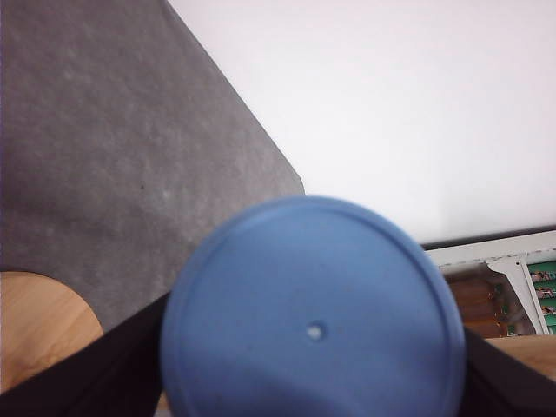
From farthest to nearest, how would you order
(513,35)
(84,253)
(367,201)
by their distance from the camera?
(367,201) > (513,35) > (84,253)

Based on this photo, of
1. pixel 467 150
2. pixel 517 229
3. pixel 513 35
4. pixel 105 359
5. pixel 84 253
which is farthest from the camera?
pixel 517 229

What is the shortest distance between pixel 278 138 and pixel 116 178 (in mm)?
495

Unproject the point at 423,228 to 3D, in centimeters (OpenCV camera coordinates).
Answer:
(45.3, 7.1, 133.6)

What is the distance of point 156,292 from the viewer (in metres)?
0.414

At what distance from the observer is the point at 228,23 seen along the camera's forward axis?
0.586 m

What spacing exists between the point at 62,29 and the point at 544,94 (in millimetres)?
787

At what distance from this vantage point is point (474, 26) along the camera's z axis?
0.604 m

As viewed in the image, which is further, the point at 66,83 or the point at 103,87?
the point at 103,87

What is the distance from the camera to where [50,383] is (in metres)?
0.076

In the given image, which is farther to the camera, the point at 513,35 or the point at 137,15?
the point at 513,35

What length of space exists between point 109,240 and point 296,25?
1.372ft

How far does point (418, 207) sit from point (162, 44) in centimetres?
87.6

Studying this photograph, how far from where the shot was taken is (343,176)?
0.997 metres

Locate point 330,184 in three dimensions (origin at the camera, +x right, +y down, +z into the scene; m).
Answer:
(0.108, -0.061, 1.032)

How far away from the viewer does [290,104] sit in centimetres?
75.3

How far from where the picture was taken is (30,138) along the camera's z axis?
1.016 ft

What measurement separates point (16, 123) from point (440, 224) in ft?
4.064

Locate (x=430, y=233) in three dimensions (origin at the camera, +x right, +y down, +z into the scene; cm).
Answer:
(49.0, 8.8, 137.5)

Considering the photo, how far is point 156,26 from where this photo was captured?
20.32 inches

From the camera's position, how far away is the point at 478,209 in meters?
1.198

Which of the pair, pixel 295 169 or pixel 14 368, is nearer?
pixel 14 368

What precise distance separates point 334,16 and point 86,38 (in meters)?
0.346
